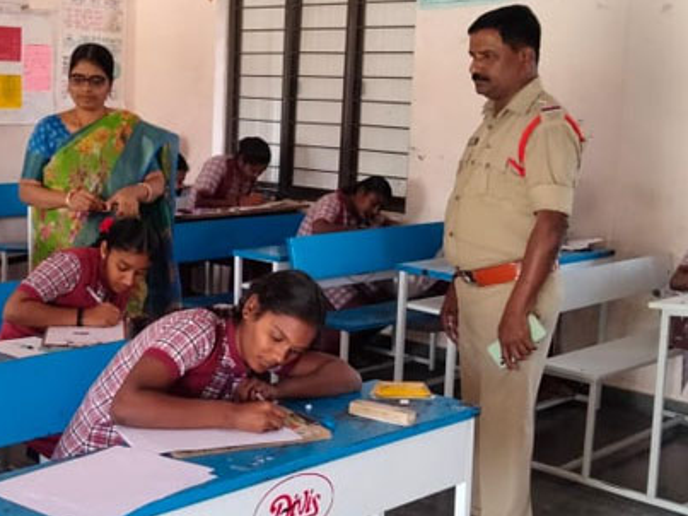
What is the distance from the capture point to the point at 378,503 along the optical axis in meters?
2.13

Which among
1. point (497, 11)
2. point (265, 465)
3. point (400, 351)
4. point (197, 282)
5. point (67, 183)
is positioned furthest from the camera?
point (197, 282)

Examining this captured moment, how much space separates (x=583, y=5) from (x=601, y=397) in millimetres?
1751

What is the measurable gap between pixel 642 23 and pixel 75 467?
3.75 metres

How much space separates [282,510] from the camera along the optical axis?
1.92 metres

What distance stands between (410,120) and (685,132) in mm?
1486

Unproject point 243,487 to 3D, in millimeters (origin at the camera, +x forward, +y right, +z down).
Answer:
(1819, -167, 382)

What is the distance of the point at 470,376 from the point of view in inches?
119

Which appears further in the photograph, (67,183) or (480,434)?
(67,183)

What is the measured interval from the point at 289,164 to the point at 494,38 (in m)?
3.70

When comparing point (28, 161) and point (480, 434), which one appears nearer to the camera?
point (480, 434)

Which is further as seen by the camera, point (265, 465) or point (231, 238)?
point (231, 238)

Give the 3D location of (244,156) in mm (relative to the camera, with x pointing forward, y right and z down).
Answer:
(5969, -540, -554)

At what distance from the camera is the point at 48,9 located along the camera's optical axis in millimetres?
6330

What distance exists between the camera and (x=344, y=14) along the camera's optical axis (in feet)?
19.9

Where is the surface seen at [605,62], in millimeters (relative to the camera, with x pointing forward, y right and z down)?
(4974, 1149, -864)

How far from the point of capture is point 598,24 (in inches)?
196

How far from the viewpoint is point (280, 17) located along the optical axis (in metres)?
6.38

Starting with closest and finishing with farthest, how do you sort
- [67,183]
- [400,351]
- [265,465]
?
1. [265,465]
2. [67,183]
3. [400,351]

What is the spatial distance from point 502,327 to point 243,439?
103 centimetres

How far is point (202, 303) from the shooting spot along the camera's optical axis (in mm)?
4885

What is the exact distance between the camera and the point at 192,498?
5.65 ft

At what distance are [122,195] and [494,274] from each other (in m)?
1.38
